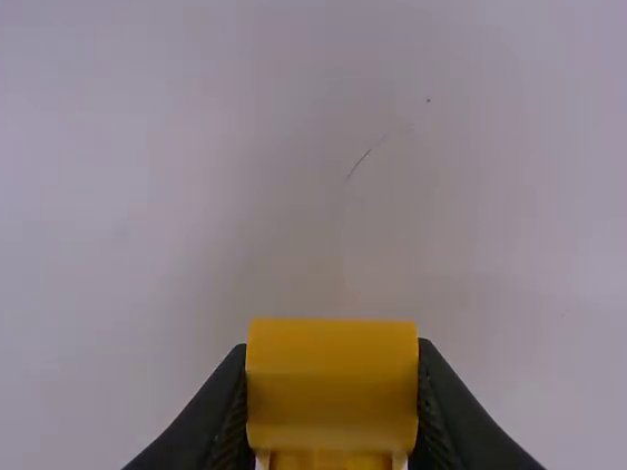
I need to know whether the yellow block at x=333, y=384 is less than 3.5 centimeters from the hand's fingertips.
Yep.
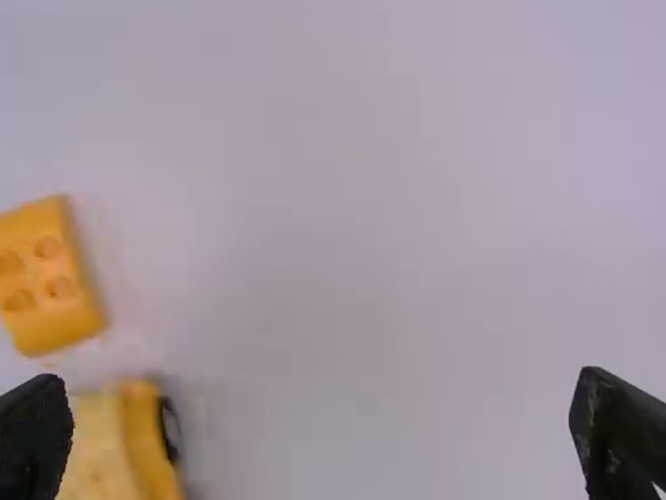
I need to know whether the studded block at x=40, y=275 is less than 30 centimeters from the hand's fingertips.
Yep.
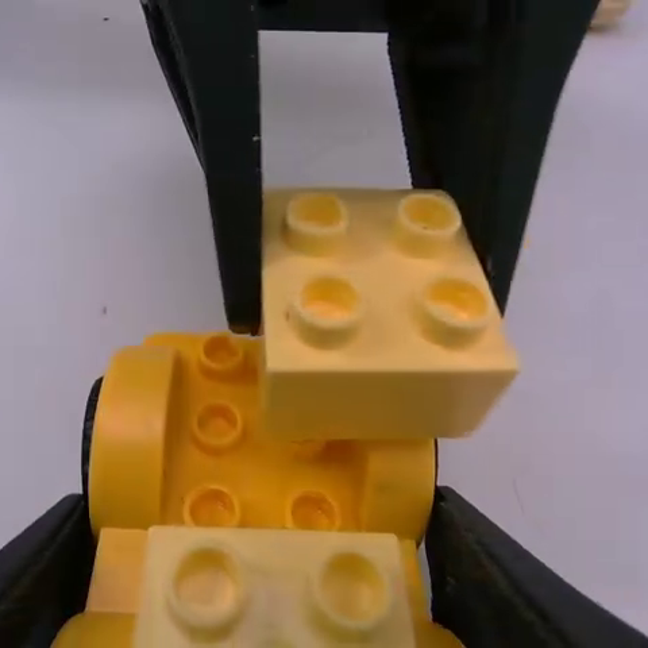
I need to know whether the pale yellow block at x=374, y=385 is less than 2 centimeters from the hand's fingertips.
Nope.
